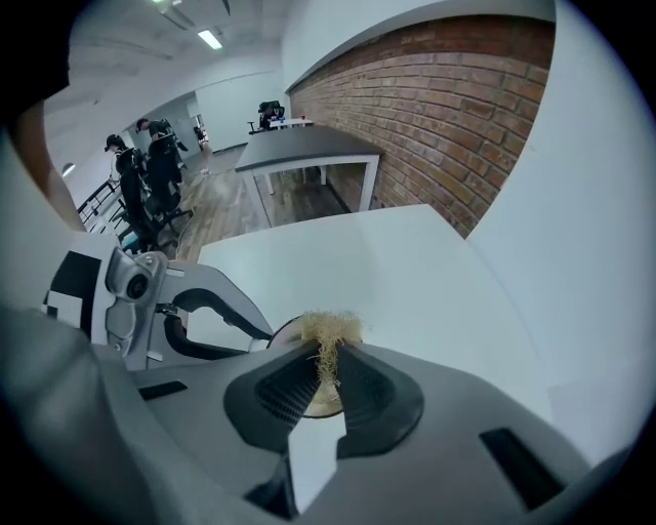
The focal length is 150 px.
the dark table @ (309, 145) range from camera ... 74 cm
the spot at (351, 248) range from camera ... 28 cm
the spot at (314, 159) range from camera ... 66 cm
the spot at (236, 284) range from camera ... 23 cm
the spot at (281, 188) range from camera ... 169 cm
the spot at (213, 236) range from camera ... 122 cm
